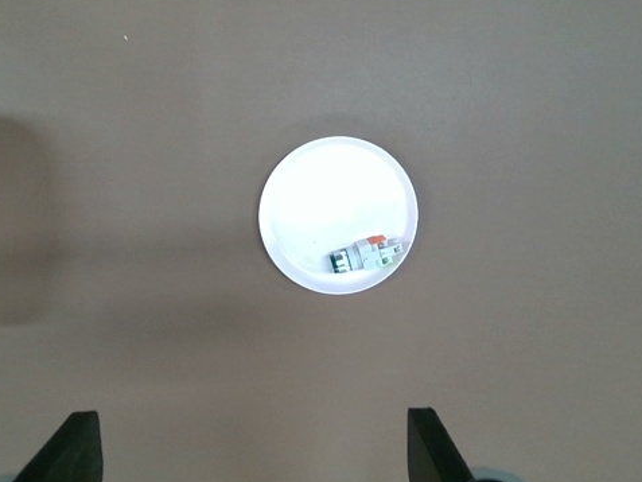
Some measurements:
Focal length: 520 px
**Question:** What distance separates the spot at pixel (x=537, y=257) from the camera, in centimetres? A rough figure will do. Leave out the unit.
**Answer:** 65

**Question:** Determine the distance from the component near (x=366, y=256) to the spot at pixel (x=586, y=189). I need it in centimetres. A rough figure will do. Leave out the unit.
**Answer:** 28

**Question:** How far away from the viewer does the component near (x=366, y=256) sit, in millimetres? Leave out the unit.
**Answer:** 606

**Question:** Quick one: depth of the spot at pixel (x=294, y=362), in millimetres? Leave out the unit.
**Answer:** 651

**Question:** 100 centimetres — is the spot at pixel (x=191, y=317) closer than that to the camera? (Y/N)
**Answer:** Y.

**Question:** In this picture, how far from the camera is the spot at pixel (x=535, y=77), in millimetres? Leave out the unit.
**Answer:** 611

